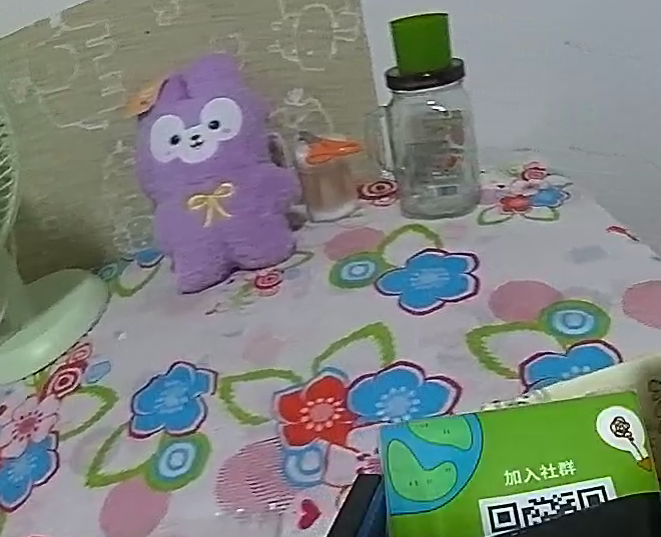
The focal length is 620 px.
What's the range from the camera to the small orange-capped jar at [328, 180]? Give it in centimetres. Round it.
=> Maybe 61 cm.
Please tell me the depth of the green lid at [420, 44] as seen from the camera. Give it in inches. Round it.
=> Roughly 20 in.
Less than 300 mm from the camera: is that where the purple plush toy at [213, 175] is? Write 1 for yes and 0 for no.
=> 0
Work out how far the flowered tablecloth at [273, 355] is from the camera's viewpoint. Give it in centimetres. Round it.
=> About 46 cm from the camera.
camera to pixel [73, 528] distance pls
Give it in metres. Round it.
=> Close to 0.36 m.
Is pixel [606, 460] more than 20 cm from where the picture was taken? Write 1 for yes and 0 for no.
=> 0
